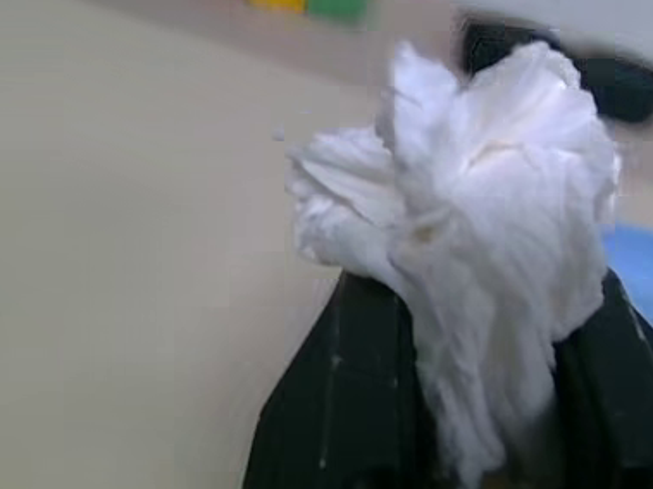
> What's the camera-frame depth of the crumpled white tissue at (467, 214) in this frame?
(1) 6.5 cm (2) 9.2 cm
1
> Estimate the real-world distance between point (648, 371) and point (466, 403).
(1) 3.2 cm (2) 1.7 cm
2
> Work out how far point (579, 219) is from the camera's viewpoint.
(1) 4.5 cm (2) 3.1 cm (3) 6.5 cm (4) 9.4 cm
3
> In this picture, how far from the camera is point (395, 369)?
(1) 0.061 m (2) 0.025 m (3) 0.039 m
1
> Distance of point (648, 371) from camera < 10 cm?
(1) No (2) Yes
2
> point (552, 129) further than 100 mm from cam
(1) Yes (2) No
2
